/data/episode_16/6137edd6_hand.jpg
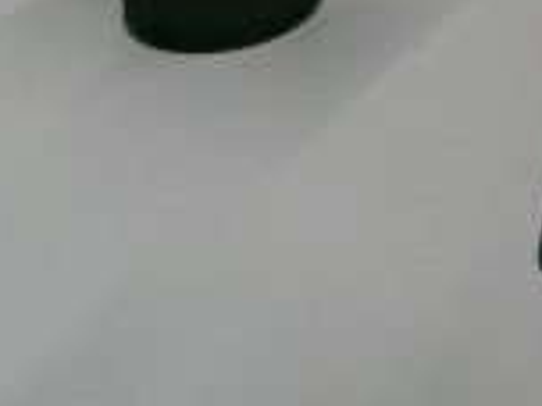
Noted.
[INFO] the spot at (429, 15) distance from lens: 30cm
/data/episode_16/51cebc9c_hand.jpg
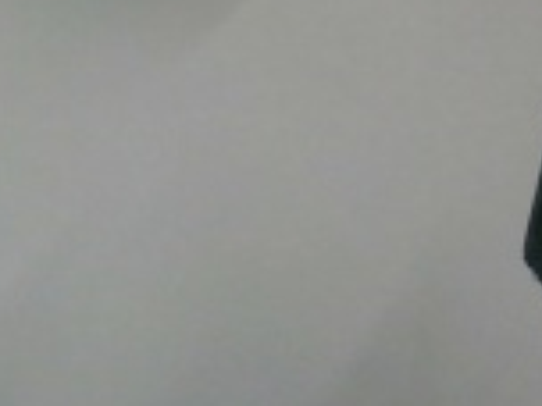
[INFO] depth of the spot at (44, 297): 17cm
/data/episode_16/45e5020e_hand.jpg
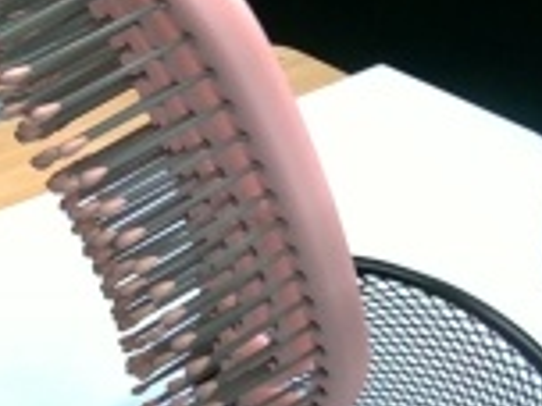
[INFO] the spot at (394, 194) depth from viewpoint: 46cm
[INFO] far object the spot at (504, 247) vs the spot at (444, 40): the spot at (444, 40)
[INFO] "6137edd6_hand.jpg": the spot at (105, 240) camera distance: 22cm
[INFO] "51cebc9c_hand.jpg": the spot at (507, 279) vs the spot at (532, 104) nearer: the spot at (507, 279)
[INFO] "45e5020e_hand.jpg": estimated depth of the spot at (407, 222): 43cm
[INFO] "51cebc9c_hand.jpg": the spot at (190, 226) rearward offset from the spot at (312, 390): 3cm
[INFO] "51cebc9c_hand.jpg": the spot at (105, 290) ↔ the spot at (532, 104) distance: 12cm
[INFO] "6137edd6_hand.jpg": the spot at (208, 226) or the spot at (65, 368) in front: the spot at (65, 368)
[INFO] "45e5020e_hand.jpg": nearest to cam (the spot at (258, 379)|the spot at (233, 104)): the spot at (233, 104)
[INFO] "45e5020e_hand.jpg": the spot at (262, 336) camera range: 11cm
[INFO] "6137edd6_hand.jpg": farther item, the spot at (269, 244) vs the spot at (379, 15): the spot at (379, 15)
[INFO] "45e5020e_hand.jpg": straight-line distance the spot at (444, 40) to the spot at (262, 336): 119cm
